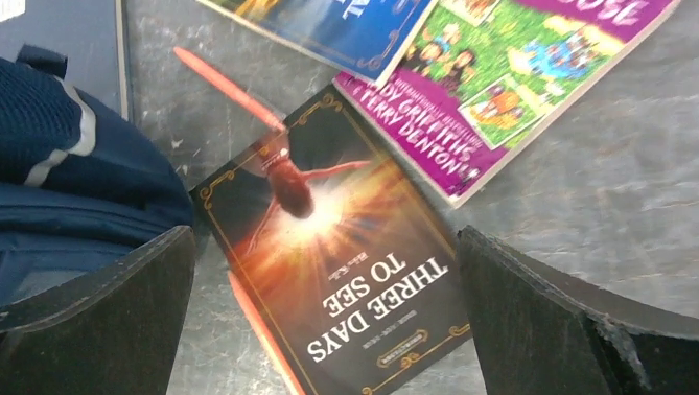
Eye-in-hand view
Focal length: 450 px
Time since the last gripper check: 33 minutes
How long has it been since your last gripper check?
It has been 33 minutes.
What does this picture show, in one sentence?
It shows my dark gripper fingers over a grey speckled surface with several books, a navy blue fabric bag and some slim orange-red objects.
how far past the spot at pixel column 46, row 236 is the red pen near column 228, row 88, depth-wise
13.3cm
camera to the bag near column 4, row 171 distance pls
21.6cm
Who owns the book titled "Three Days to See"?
I can't tell from the photo who owns it.
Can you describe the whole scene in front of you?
Several books lie on a speckled grey surface, including a dark one titled "Three Days to See" with a glowing orange cover and a purple and green one by Ruskin Bond illustrator-style artwork. A navy blue fabric bag with a pale strip sits on the left, and slim orange-red objects lie over and beside the dark book. My two dark gripper fingers reach in from the lower corners.
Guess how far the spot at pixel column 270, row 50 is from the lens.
37.9cm
